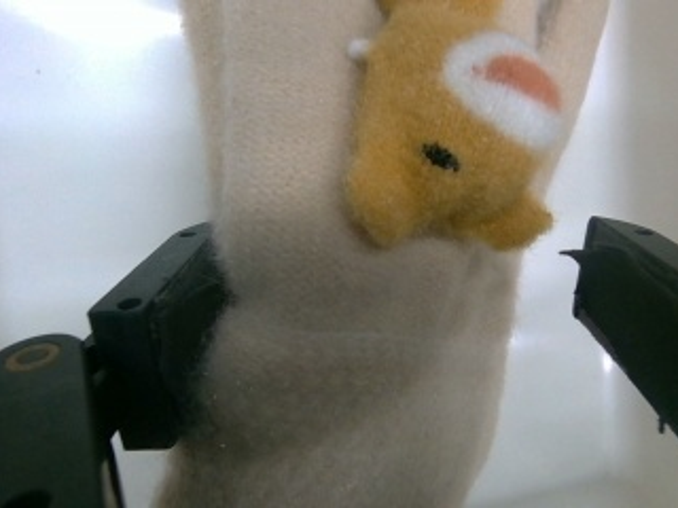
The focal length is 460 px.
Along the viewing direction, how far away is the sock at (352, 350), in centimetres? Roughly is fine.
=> 8 centimetres.
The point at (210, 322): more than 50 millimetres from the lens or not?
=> Yes.
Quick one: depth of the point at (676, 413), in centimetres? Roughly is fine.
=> 7 centimetres.
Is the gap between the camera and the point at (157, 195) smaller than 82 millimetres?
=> No.
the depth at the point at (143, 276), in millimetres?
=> 81 millimetres.
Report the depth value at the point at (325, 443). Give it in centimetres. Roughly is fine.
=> 8 centimetres.
